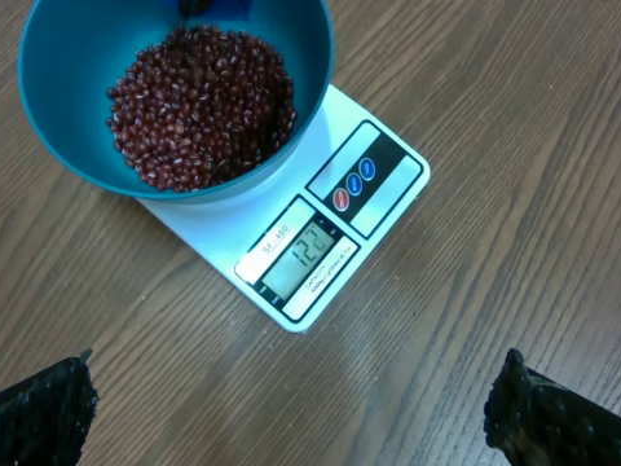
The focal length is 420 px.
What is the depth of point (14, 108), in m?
0.33
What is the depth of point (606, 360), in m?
0.28
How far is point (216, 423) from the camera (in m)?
0.27
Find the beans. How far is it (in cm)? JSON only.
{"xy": [201, 110], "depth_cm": 26.0}
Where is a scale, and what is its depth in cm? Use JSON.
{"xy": [271, 212], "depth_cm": 28.3}
